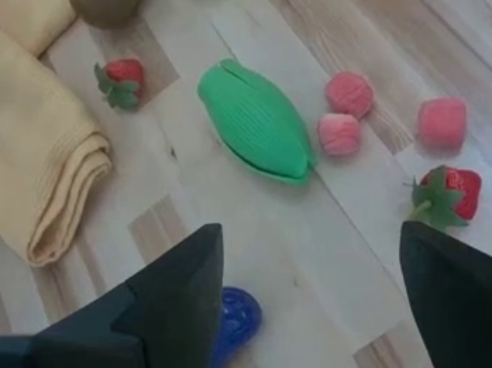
Does the toy strawberry seen at (119, 78) fit in 2 centimeters of space side to side? Yes or no?
Answer: No
Width across the green vegetable seen at (257, 120), please. Reply in plain English.
Answer: In reality, the green vegetable seen at (257, 120) is 4.7 centimeters wide.
In the real world, how long is the green vegetable seen at (257, 120)? Reply in plain English.
Answer: Along its longest axis, the green vegetable seen at (257, 120) measures 9.0 centimeters.
